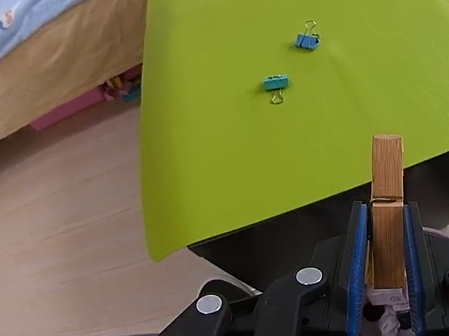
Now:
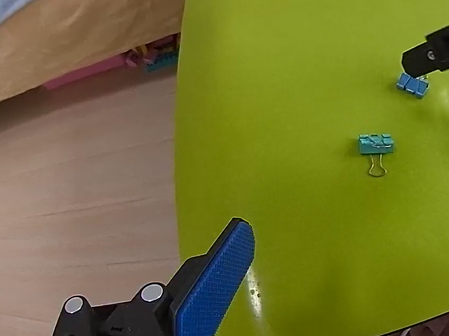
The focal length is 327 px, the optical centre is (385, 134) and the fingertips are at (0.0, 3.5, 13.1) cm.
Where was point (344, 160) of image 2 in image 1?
[254, 96]
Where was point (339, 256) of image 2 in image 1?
[247, 158]
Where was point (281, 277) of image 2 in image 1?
[205, 177]
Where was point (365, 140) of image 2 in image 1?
[268, 80]
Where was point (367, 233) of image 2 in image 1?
[269, 141]
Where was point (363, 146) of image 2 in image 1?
[267, 84]
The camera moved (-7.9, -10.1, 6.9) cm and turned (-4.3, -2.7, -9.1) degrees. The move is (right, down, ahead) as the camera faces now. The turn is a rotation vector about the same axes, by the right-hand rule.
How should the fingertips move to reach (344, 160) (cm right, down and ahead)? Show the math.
In image 1: (254, 96)
Lens distortion: small
With the camera's turn undone = (254, 96) rotated by (4.3, 2.7, 9.1) degrees = (279, 53)
Shift in y = 53 - 160 = -107 px
Pixels from centre = 53 - 134 = -81 px
Depth = (focal length * move down - pixels from centre * move ahead) / shift = (327 * (-10.1) - (-81) * 6.9) / (-107) = (-3302.7 - (-558.9)) / (-107) = -2743.8 / (-107) = 25.6 cm
Right of the camera = (x - centre x) * depth / focal length = (344 - 385) * 25.6 / 327 = -3.2 cm
Down from the camera = (y - centre y) * depth / focal length = (160 - 134) * 25.6 / 327 = 2.0 cm
From the fingertips = (right, down, depth) - fingertips = (-3.2, 2.0, 25.6) - (0.0, 3.5, 13.1) = (-3.2, -1.5, 12.5) cm
Would the fingertips close on that exact spot? no
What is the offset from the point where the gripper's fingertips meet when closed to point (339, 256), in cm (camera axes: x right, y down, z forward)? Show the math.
In image 1: (247, 158)
Lens distortion: large, but it mostly cancels out here
With the camera's turn undone = (247, 158) rotated by (4.3, 2.7, 9.1) degrees = (265, 113)
Shift in y = 113 - 256 = -143 px
Pixels from centre = 113 - 134 = -21 px
Depth = (focal length * move down - pixels from centre * move ahead) / shift = (327 * (-10.1) - (-21) * 6.9) / (-143) = (-3302.7 - (-144.9)) / (-143) = -3157.8 / (-143) = 22.1 cm
Right of the camera ~ -3.4 cm
Down from the camera ~ 8.7 cm
From the fingertips = (right, down, depth) - fingertips = (-3.4, 8.7, 22.1) - (0.0, 3.5, 13.1) = (-3.4, 5.2, 9.0) cm
Would the fingertips close on that exact spot? no
